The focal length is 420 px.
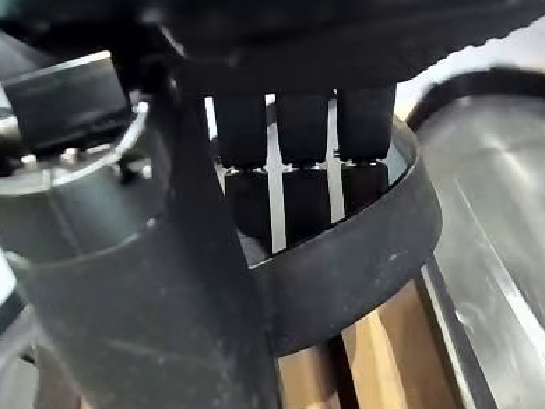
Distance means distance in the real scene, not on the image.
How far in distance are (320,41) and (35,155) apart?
1.67 inches

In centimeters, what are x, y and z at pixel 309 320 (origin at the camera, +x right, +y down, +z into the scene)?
(0.7, 2.3, 8.6)

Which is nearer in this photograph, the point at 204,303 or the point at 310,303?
the point at 204,303

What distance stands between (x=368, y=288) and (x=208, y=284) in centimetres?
4.3

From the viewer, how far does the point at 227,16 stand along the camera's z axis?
5.4 cm

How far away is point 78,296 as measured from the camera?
5.8cm

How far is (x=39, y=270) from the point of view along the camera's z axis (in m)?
0.056

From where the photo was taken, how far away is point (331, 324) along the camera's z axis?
89 millimetres

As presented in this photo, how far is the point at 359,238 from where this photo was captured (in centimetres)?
9.0

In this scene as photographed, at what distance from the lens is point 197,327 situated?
6.3cm

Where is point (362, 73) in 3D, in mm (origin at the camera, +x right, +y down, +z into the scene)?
(15, -22, 73)

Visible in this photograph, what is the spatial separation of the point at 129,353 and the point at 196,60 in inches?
1.76

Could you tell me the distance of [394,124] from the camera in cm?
10.8

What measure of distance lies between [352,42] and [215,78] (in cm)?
2.2

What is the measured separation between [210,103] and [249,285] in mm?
48

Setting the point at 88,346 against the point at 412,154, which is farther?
the point at 412,154

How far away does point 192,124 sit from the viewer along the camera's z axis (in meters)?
0.062

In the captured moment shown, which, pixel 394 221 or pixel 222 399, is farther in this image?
pixel 394 221

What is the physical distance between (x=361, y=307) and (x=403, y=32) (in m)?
0.056

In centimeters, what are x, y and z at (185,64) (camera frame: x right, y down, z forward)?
(-1.3, -2.0, 6.0)

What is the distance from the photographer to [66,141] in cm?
5.4
